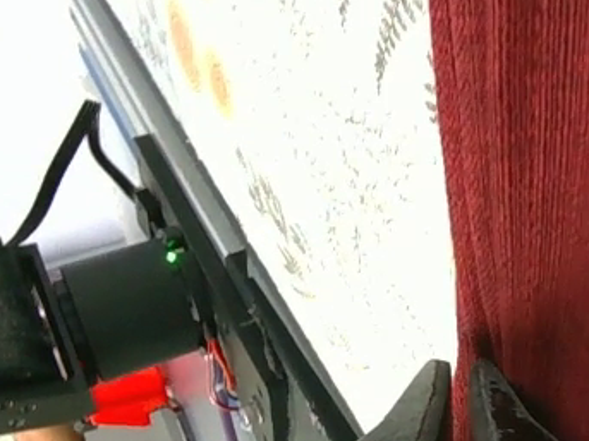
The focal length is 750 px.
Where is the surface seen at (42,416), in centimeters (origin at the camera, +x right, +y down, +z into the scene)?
(-11.1, 8.9, 36.1)

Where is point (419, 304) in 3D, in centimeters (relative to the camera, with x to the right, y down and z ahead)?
(3.0, 2.0, 17.5)

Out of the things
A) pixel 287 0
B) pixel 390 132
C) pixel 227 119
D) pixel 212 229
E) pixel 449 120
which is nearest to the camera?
pixel 449 120

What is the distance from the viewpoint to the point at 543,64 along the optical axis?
0.103 m

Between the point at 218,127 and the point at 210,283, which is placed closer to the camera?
the point at 218,127

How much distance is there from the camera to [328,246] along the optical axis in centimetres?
22.4

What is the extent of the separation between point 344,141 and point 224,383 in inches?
10.47

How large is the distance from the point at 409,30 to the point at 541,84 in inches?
1.78

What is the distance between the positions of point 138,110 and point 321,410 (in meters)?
0.244

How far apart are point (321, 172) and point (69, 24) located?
1.558ft

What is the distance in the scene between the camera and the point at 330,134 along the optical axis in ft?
0.650

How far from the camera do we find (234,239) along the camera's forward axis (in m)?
0.343

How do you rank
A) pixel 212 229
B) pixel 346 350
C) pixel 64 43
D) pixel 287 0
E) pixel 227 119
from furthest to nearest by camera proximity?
1. pixel 64 43
2. pixel 212 229
3. pixel 227 119
4. pixel 346 350
5. pixel 287 0

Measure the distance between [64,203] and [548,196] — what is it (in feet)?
2.187

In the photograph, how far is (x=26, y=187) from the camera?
2.319ft

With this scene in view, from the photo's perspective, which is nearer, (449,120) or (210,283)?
(449,120)

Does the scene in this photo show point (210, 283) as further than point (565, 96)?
Yes

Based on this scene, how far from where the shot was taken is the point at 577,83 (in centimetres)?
9.8

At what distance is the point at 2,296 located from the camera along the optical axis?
1.182 feet

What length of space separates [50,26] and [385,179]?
1.688 ft

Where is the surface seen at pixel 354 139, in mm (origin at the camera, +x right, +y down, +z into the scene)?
(15, -19, 184)

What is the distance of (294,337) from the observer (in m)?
0.300

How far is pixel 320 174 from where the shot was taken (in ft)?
0.702
